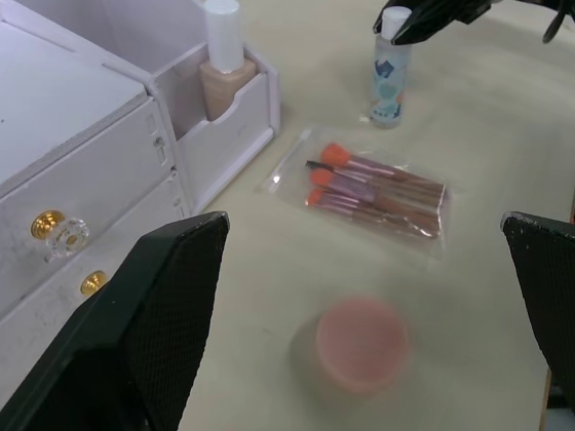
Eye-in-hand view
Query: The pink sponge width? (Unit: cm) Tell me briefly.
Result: Maybe 5.4 centimeters.
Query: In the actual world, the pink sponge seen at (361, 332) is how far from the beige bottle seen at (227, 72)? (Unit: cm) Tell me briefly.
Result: It's about 20.4 centimeters.
